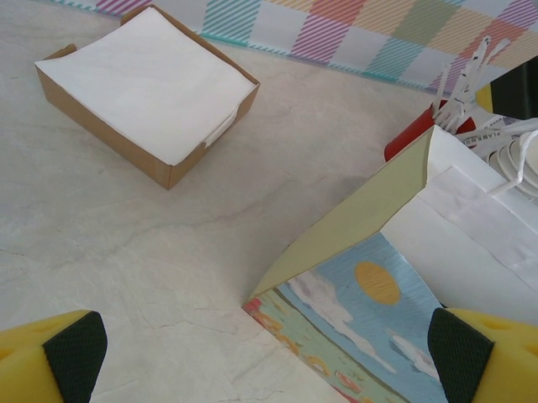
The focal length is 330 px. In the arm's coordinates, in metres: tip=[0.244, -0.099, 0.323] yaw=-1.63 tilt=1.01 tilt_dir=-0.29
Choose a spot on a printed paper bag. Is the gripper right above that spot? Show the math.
Printed paper bag: at (342, 298)
Where the gripper would land: (166, 370)
Error right in the picture ≈ 0.095 m
Error up in the picture ≈ 0.038 m
Picture right, in the arm's axes = (cos(yaw), sin(yaw)) = (cos(-1.63), sin(-1.63)) = (-0.059, -0.998)
Picture up, in the arm's axes = (-sin(yaw), cos(yaw)) = (0.998, -0.059)
Move = error right · picture right + error up · picture up = 0.095 · (-0.059, -0.998) + 0.038 · (0.998, -0.059) = (0.032, -0.097) m
Goal = tip + move = (0.244, -0.099) + (0.032, -0.097) = (0.276, -0.196) m
Length of the move = √(0.032² + (-0.097)²) = 0.102 m
Lined up (within 0.02 m)? 0.102 ≥ 0.02, so no
